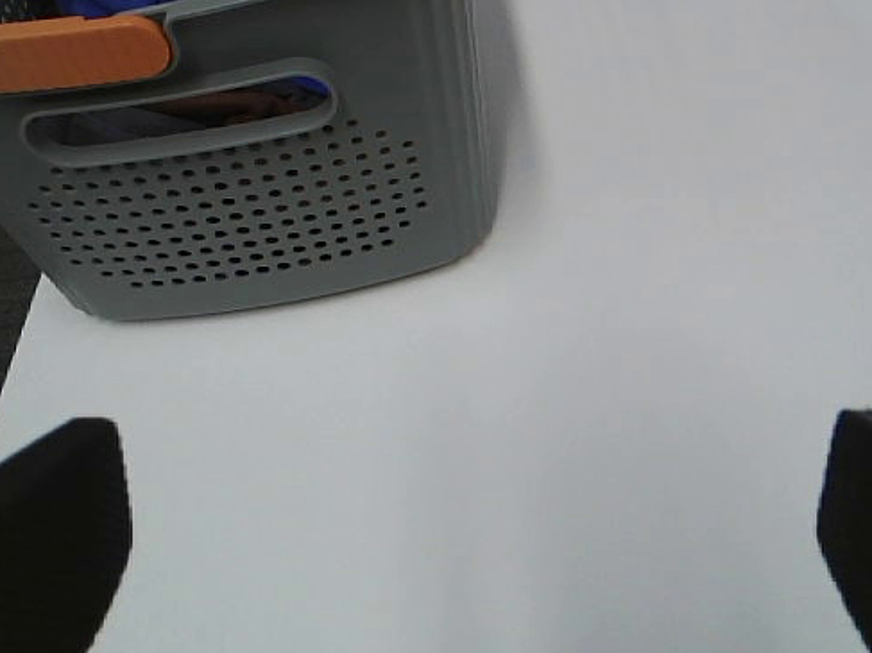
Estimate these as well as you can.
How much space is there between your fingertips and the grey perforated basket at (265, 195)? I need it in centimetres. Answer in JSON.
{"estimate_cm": 28.9}
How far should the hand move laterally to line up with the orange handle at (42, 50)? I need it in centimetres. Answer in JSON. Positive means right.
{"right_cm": -14.6}
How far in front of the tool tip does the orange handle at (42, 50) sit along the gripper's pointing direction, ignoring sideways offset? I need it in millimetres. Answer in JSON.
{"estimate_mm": 212}
